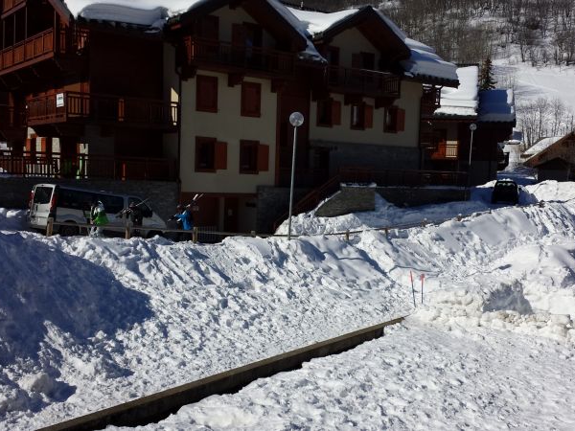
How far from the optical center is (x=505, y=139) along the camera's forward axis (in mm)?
46196

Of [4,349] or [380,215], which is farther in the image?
[380,215]

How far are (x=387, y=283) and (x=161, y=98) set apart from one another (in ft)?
43.9

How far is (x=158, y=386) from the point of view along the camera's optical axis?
1029cm

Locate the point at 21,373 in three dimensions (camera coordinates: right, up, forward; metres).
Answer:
(-4.18, -2.48, 9.82)

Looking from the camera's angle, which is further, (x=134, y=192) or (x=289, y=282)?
(x=134, y=192)

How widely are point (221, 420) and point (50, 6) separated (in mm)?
24524

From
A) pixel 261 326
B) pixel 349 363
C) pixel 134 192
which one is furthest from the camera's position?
pixel 134 192

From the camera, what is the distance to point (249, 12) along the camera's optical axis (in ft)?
91.0

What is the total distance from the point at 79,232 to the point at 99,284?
5.21m

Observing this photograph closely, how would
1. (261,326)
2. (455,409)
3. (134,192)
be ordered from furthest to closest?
(134,192)
(261,326)
(455,409)

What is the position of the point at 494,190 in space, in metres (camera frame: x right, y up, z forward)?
(12.11, 1.49, 36.14)

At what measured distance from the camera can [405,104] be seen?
3598 centimetres

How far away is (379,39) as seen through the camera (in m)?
34.3

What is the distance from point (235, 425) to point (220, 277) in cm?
736

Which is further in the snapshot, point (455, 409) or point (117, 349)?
point (117, 349)

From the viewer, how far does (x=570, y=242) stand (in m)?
24.2

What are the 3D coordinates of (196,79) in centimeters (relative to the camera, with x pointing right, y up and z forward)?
(-377, 565, 2588)

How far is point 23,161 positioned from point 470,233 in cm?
1752

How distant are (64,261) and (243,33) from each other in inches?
694

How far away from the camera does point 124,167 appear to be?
23971mm

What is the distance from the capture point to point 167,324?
12684mm

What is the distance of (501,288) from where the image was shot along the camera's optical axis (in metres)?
15.4
